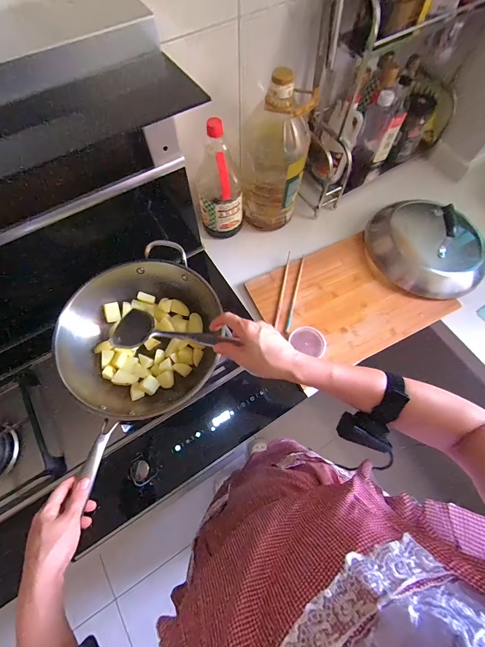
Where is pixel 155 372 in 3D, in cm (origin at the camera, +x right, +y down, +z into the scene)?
(-18.5, 10.5, 60.9)

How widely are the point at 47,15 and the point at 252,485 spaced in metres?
0.75

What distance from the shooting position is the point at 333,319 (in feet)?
2.31

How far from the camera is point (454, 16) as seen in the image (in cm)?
61.4

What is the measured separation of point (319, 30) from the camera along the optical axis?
591mm

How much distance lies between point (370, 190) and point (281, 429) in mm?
936

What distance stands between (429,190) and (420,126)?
217mm

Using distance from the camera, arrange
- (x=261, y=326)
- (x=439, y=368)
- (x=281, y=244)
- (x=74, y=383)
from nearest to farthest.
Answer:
(x=261, y=326) < (x=74, y=383) < (x=439, y=368) < (x=281, y=244)

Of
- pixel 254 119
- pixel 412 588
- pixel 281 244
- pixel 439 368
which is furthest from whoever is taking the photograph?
pixel 281 244

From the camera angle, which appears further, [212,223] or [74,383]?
[212,223]

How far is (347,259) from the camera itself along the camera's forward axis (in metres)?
0.78

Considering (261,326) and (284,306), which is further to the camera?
(284,306)

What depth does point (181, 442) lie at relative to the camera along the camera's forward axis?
0.61m

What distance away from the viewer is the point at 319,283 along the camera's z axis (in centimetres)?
74.1

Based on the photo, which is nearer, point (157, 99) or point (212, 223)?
point (157, 99)

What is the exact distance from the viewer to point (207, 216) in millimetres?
747

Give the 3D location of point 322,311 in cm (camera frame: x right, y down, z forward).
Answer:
(20.1, -3.0, 71.7)

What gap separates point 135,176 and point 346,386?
1.696ft

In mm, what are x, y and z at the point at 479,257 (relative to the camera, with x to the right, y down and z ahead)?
(598, -167, 718)

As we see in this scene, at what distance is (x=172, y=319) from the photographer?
2.129 feet

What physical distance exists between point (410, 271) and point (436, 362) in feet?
0.82

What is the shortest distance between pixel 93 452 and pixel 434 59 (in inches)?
45.18

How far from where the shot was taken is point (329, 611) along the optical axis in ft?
0.64
